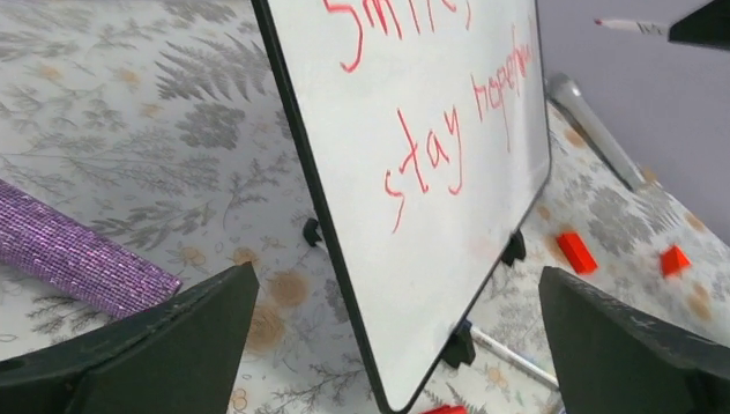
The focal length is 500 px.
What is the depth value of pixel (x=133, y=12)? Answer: The camera is 0.512 meters from pixel (x=133, y=12).
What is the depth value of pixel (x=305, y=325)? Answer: Its depth is about 0.363 meters.
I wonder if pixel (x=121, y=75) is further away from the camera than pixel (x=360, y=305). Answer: Yes
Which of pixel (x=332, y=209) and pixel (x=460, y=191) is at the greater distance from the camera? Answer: Pixel (x=460, y=191) is deeper.
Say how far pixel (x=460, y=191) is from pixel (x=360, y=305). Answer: About 0.147 meters, straight-line.
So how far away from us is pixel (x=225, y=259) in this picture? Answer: The depth is 0.372 meters.
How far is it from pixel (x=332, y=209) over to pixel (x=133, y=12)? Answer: They're about 0.387 meters apart.
